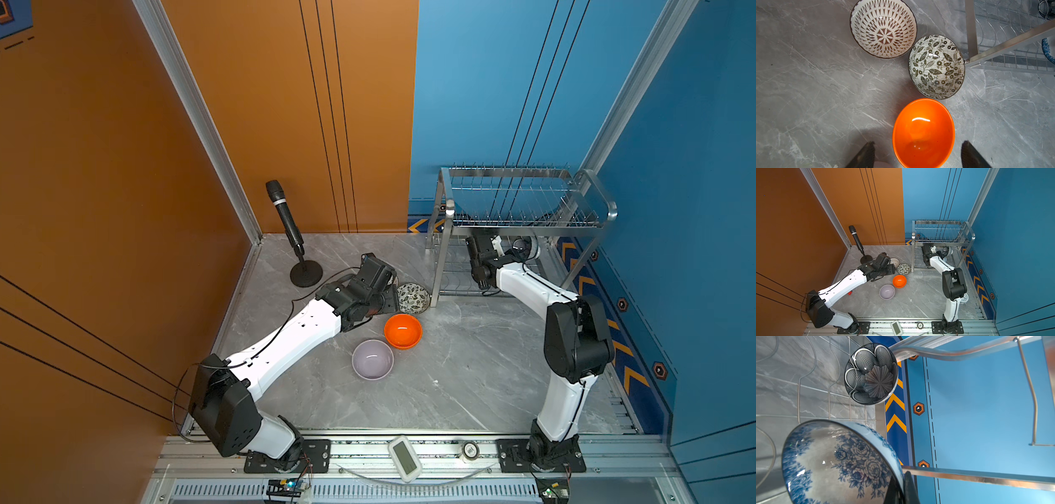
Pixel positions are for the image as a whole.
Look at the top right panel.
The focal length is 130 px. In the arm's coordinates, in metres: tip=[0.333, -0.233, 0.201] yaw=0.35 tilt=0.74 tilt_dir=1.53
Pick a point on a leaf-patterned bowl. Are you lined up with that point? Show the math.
Leaf-patterned bowl: pixel (936, 67)
Spot straight below the gripper: (888, 119)
Offset right in the picture ≈ 0.100 m
Offset up in the picture ≈ 0.103 m
Picture right, in the arm's axes = (cos(yaw), sin(yaw)) = (cos(0.35), sin(0.35)) = (0.939, 0.343)
Picture up, in the arm's axes = (-sin(yaw), cos(yaw)) = (-0.343, 0.939)
Move = offset right · picture right + offset up · picture up = 0.100 · (0.939, 0.343) + 0.103 · (-0.343, 0.939) = (0.059, 0.131) m
Goal = tip + move = (0.333, -0.233) + (0.059, 0.131) = (0.392, -0.102) m
Length of the move = √(0.059² + 0.131²) = 0.144 m
Lined up (within 0.02 m)? 0.144 ≥ 0.02, so no
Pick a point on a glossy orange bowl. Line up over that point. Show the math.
Glossy orange bowl: pixel (923, 135)
Spot straight below the gripper: (888, 119)
Offset right in the picture ≈ 0.067 m
Offset up in the picture ≈ -0.030 m
Picture right, in the arm's axes = (cos(yaw), sin(yaw)) = (cos(0.35), sin(0.35)) = (0.939, 0.343)
Picture up, in the arm's axes = (-sin(yaw), cos(yaw)) = (-0.343, 0.939)
Move = offset right · picture right + offset up · picture up = 0.067 · (0.939, 0.343) + (-0.030) · (-0.343, 0.939) = (0.073, -0.005) m
Goal = tip + move = (0.333, -0.233) + (0.073, -0.005) = (0.406, -0.238) m
Length of the move = √(0.073² + (-0.005)²) = 0.073 m
Lined up before the move (within 0.02 m)? 0.073 ≥ 0.02, so no
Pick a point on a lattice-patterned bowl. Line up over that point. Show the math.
Lattice-patterned bowl: pixel (883, 25)
Spot straight below the gripper: (888, 119)
Offset right in the picture ≈ -0.020 m
Offset up in the picture ≈ 0.176 m
Picture right, in the arm's axes = (cos(yaw), sin(yaw)) = (cos(0.35), sin(0.35)) = (0.939, 0.343)
Picture up, in the arm's axes = (-sin(yaw), cos(yaw)) = (-0.343, 0.939)
Move = offset right · picture right + offset up · picture up = -0.020 · (0.939, 0.343) + 0.176 · (-0.343, 0.939) = (-0.079, 0.158) m
Goal = tip + move = (0.333, -0.233) + (-0.079, 0.158) = (0.254, -0.075) m
Length of the move = √((-0.079)² + 0.158²) = 0.177 m
Lined up before the move (within 0.02 m)? 0.177 ≥ 0.02, so no
